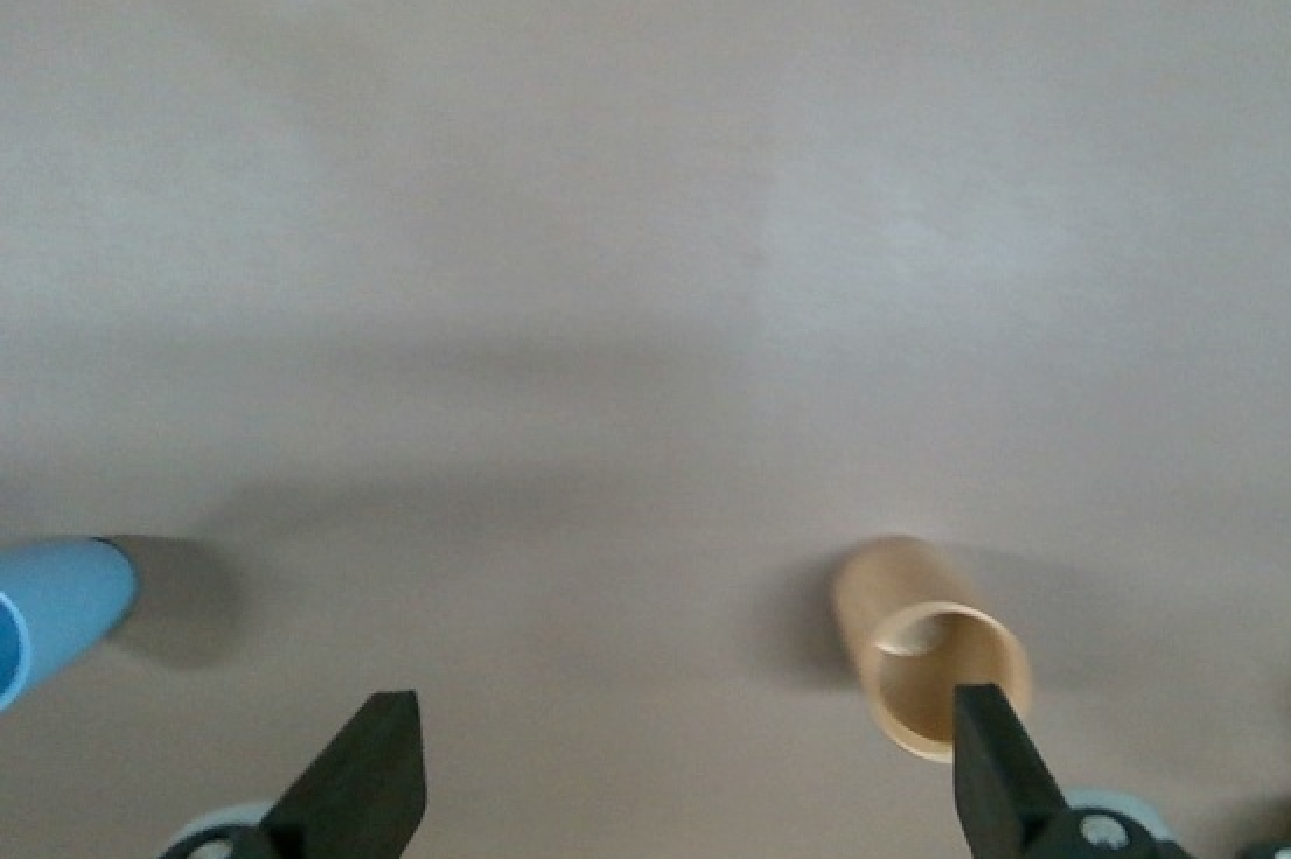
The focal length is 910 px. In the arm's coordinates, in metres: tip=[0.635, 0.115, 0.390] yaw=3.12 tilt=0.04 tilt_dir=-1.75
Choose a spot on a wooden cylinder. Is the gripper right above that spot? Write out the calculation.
Wooden cylinder: at (925, 605)
Going straight down, the gripper lands at: (725, 418)
Gap right in the picture ≈ 0.099 m
Gap up in the picture ≈ -0.078 m
Picture right, in the arm's axes = (cos(yaw), sin(yaw)) = (cos(3.12), sin(3.12)) = (-1.000, 0.022)
Picture up, in the arm's axes = (-sin(yaw), cos(yaw)) = (-0.022, -1.000)
Move = gap right × picture right + gap up × picture up = 0.099 × (-1.000, 0.022) + (-0.078) × (-0.022, -1.000) = (-0.097, 0.080) m
Goal = tip + move = (0.635, 0.115) + (-0.097, 0.080) = (0.538, 0.195) m
Length of the move = √((-0.097)² + 0.080²) = 0.126 m
Lined up (within 0.02 m)? 0.126 ≥ 0.02, so no
